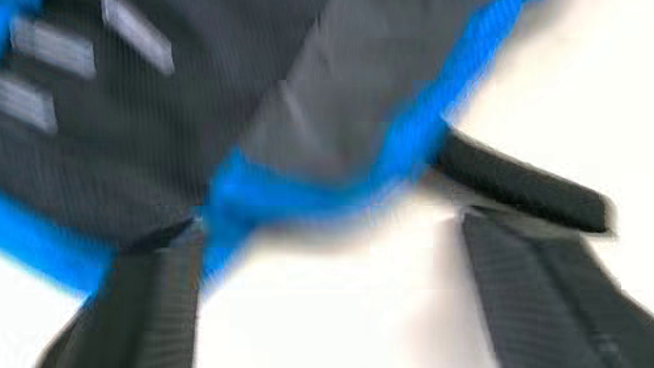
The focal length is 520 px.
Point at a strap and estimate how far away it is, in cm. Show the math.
Location: (522, 177)
Edge pixels: (439, 149), (610, 225)
Span in pixels = sqrt((610 - 439)**2 + (225 - 149)**2) = 187 px
Physical span ~ 3.4 cm
Distance = focal length * physical span / span in pixels = 520 * 3.4 / 187 = 9.5 cm
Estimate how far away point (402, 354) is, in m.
0.099
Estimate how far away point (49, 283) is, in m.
0.114
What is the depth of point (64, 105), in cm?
12.6
